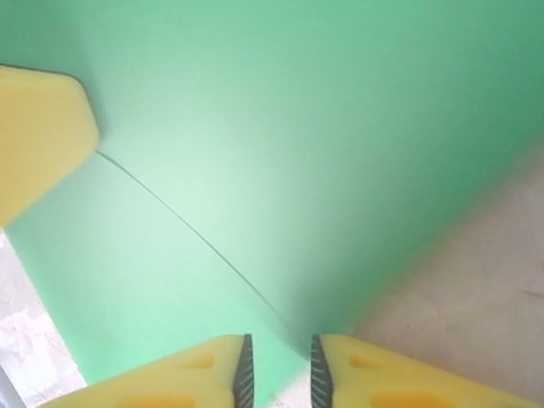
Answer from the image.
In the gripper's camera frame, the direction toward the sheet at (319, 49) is up.
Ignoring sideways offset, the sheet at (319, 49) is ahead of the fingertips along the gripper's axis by 1.1 cm.
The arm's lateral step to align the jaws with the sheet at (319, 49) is 0.5 cm right.
